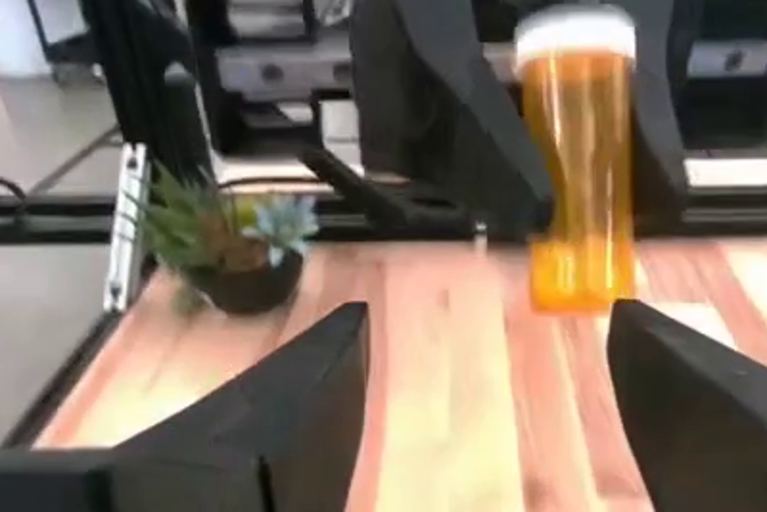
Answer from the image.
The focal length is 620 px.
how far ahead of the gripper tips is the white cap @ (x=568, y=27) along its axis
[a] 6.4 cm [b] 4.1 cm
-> [b] 4.1 cm
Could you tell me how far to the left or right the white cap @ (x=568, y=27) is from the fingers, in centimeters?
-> right by 1.7 cm
